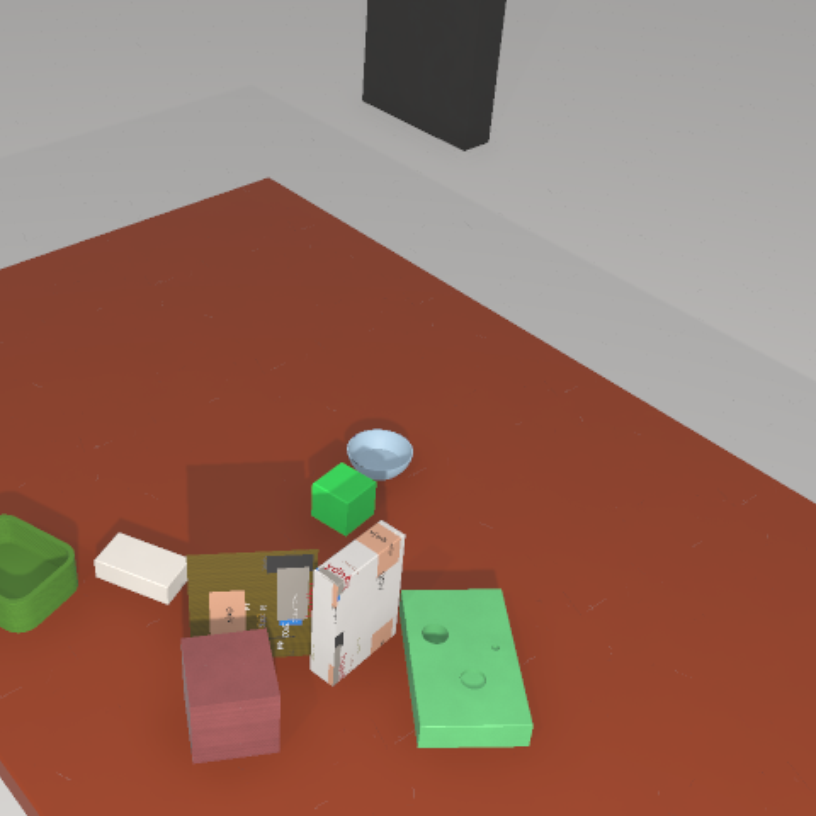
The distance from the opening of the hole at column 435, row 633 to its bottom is 15 millimetres.
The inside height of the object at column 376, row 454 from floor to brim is 15 millimetres.
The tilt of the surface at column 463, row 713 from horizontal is 0 deg.
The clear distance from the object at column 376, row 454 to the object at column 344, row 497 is 21 millimetres.
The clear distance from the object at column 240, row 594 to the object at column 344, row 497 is 63 millimetres.
